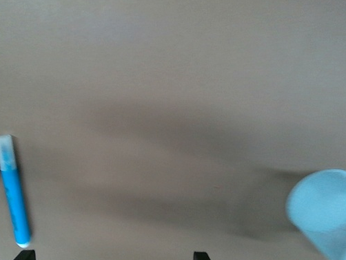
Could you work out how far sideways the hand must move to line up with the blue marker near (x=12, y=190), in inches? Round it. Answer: About 5in to the left, I think.
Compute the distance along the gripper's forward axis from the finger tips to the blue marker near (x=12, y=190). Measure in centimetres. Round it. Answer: Around 12cm forward.
